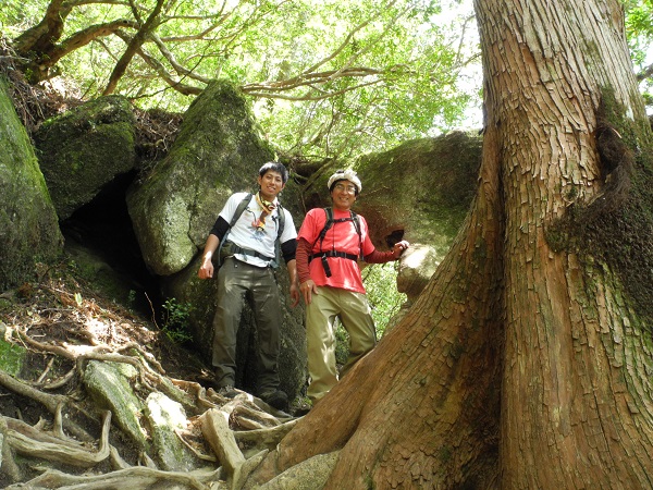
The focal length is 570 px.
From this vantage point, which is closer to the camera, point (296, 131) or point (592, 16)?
point (592, 16)

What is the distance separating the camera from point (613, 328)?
278 centimetres

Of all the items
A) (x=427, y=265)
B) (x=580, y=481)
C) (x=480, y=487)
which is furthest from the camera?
(x=427, y=265)

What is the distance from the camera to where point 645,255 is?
295 cm

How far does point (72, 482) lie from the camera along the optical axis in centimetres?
365

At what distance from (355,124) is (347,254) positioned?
16.8 feet

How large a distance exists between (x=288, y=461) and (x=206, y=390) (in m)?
2.15

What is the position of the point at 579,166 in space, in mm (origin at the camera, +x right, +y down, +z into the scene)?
(1401, -437, 3148)

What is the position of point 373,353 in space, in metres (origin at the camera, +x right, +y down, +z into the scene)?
(0.33, 0.75, 3.93)

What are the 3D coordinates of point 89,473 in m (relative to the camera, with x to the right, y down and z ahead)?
(-1.62, 1.57, 3.90)

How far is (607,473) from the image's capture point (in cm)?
256

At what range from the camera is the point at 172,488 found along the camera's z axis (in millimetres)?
3934

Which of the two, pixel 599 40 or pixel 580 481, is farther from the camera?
pixel 599 40

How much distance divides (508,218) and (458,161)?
432cm

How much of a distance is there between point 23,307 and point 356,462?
3832 millimetres

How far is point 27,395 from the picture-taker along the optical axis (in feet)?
14.3

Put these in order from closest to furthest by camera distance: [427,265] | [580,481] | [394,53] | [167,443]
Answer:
[580,481]
[167,443]
[427,265]
[394,53]

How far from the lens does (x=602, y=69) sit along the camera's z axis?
3.40 metres

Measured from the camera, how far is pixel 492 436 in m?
3.41

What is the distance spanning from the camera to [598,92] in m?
3.33

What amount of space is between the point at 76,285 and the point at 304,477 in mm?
4076

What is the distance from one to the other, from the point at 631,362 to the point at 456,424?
109 cm

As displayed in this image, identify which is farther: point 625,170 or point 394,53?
point 394,53
